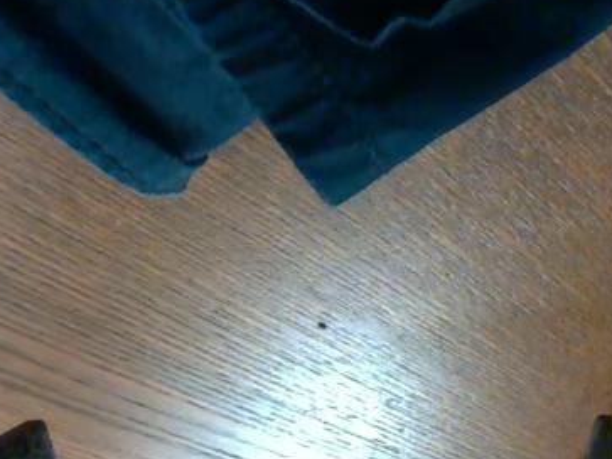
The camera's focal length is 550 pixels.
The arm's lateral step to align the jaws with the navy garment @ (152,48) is 2.8 cm to the left.
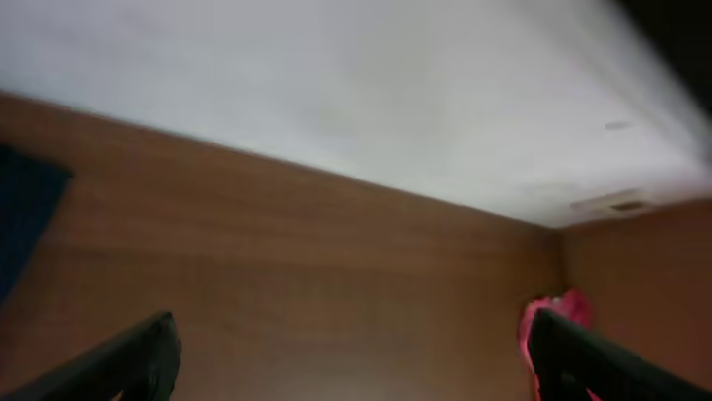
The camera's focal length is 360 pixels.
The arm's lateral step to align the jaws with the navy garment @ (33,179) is 29.9 cm to the left.
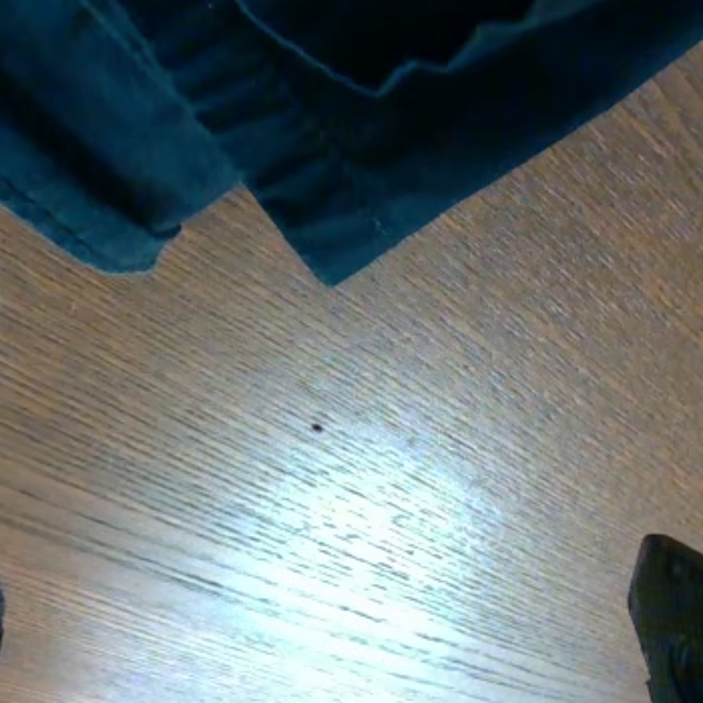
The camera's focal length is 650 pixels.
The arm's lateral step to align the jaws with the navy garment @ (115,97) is 2.8 cm to the left.
